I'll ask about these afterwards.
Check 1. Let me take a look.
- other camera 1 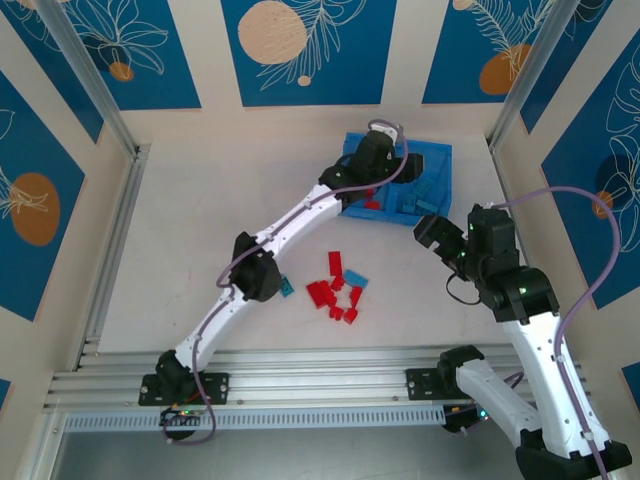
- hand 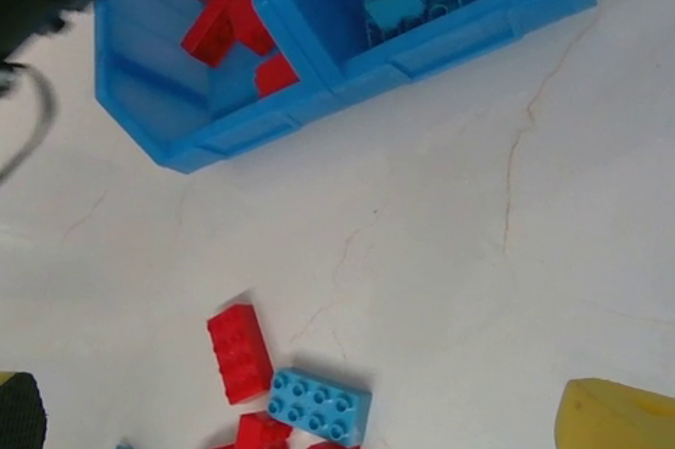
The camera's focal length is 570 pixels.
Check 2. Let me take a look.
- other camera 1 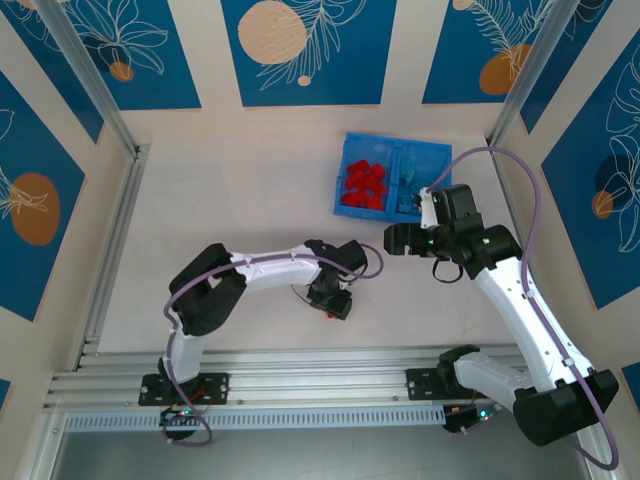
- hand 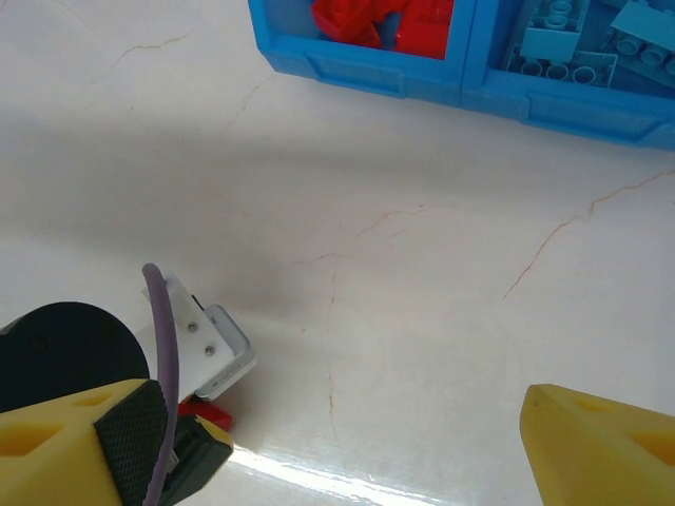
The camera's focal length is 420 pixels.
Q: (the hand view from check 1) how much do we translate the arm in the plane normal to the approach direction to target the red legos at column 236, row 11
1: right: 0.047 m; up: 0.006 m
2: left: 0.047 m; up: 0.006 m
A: 2: left: 0.047 m; up: 0.006 m
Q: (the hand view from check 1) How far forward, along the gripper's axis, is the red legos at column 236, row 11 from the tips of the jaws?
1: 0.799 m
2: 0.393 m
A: 2: 0.393 m
